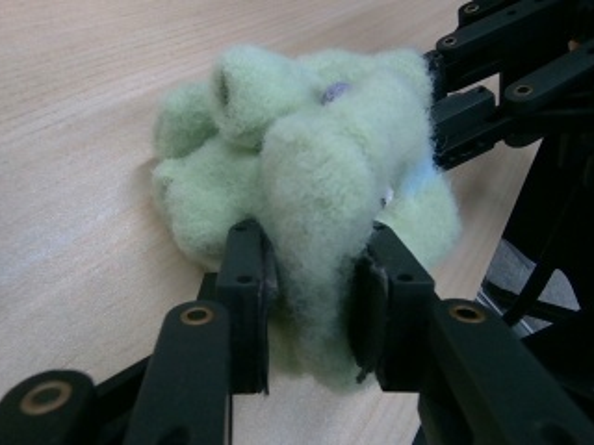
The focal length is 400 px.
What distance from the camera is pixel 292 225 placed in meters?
0.08

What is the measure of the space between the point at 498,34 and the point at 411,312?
13.4 cm

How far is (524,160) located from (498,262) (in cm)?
121.9

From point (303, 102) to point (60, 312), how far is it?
75 mm

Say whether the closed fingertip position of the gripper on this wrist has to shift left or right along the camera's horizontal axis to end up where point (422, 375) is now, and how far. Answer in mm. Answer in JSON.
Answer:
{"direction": "right", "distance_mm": 18}

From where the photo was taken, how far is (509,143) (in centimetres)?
14.2

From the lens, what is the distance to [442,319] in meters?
0.07

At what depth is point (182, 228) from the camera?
0.308 feet

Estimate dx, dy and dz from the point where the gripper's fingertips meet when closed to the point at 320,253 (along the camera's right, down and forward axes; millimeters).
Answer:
(1, 0, -31)

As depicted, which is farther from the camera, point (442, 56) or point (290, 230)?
point (442, 56)

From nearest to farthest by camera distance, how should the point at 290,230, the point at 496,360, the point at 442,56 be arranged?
the point at 496,360, the point at 290,230, the point at 442,56

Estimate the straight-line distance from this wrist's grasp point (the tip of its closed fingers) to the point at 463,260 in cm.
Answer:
9.6

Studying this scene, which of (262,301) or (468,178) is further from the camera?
(468,178)

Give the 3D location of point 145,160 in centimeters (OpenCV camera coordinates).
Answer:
(-4.5, -1.9, 11.7)

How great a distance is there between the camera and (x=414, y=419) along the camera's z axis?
129 mm

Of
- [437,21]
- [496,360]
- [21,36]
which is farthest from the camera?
[437,21]

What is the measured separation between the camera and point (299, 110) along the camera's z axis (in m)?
0.09

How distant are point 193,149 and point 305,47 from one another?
11.1 cm

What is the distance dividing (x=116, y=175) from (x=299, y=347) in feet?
0.23

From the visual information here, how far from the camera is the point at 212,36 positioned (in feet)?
0.52

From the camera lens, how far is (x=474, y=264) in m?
0.18

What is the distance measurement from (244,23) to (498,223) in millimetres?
156

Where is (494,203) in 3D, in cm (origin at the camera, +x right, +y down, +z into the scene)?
(10.3, -1.0, 21.5)

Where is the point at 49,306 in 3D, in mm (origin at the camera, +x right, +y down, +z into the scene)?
(-57, 19, 89)

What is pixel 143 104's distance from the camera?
0.417ft

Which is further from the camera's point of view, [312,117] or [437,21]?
[437,21]

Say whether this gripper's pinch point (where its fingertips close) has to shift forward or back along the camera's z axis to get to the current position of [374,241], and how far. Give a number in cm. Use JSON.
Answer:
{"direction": "back", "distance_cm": 2.8}
